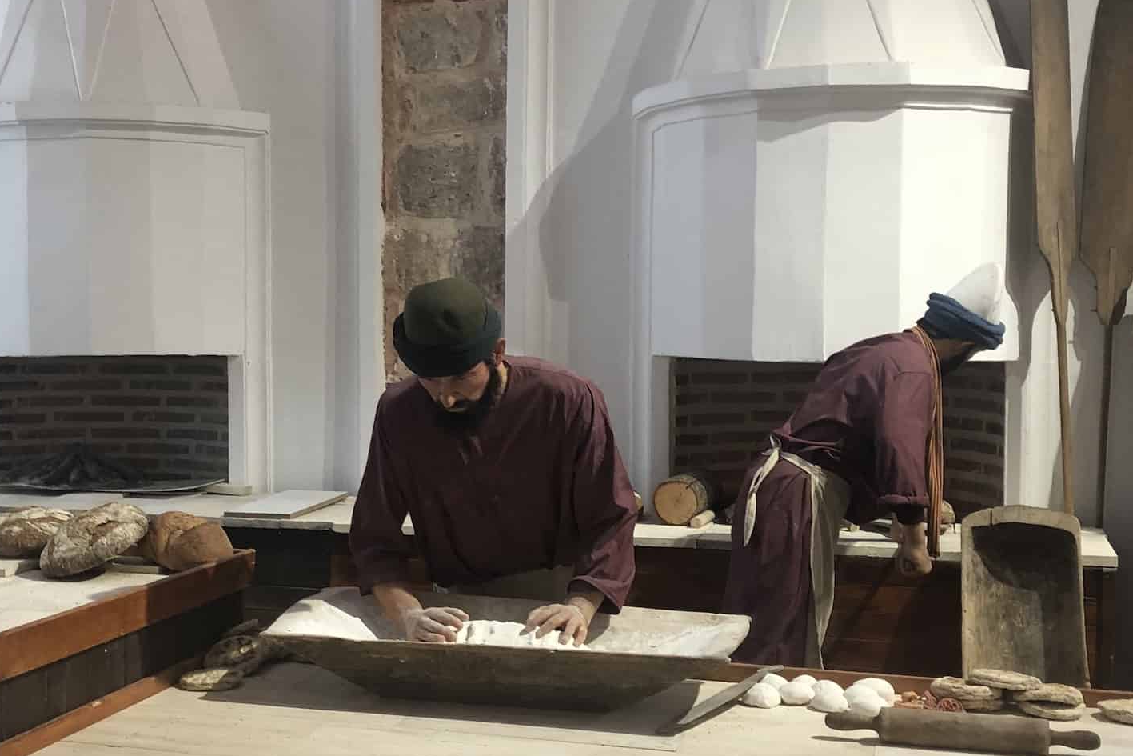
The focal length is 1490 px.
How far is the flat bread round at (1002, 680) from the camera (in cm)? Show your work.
Endpoints: (967, 674), (1040, 687)
True span ≈ 14.5 cm
Span in the image = sqrt((1040 - 967)^2 + (687 - 674)^2) = 74 px
Distance from the camera = focal length * true span / span in the image = 1490 * 14.5 / 74 = 292.0 cm
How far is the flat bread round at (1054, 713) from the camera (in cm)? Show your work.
Endpoints: (1016, 708), (1083, 714)
True span ≈ 13.0 cm
Span in the image = sqrt((1083 - 1016)^2 + (714 - 708)^2) = 67 px
Distance from the camera = focal length * true span / span in the image = 1490 * 13.0 / 67 = 289.1 cm
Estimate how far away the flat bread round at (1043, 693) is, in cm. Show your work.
Endpoints: (1012, 693), (1084, 699)
True span ≈ 14.0 cm
Span in the image = sqrt((1084 - 1012)^2 + (699 - 693)^2) = 72 px
Distance from the camera = focal length * true span / span in the image = 1490 * 14.0 / 72 = 289.7 cm
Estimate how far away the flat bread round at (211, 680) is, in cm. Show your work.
Endpoints: (177, 684), (245, 677)
True span ≈ 14.8 cm
Span in the image = sqrt((245 - 177)^2 + (684 - 677)^2) = 68 px
Distance from the camera = focal length * true span / span in the image = 1490 * 14.8 / 68 = 324.3 cm
